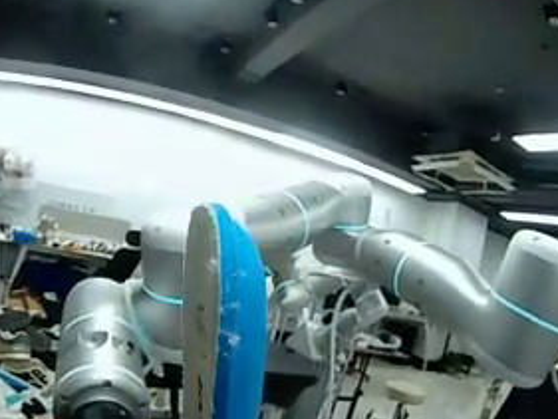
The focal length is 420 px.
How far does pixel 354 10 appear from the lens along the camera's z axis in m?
2.806

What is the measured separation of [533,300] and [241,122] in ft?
15.255

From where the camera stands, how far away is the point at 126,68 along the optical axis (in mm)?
4169

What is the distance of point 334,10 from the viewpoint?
287.8 centimetres

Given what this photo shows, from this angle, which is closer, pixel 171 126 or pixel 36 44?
pixel 36 44

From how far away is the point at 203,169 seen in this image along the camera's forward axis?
4869mm

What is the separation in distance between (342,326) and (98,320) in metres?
1.606

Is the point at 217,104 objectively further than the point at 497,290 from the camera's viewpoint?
Yes

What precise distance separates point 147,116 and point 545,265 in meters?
4.779

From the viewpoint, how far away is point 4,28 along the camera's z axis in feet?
11.650

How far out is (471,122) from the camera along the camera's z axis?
476.7 cm

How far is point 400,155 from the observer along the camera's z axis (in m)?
5.509

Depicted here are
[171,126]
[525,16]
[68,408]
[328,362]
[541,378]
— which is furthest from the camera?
[171,126]

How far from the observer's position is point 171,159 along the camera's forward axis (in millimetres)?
4740

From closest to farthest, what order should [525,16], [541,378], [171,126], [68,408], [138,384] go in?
[68,408], [138,384], [541,378], [525,16], [171,126]

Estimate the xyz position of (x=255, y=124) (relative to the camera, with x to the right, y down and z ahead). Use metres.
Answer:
(-0.261, -1.015, 4.897)

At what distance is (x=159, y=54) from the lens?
14.264 feet

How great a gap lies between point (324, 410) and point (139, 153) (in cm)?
364.8

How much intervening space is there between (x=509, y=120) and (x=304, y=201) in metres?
4.707

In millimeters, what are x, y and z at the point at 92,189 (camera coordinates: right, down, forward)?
(-2044, -283, 4351)

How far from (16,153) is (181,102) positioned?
1963mm

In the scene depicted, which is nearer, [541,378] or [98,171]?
[541,378]

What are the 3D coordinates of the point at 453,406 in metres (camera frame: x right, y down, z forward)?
(1.987, 2.023, 3.951)
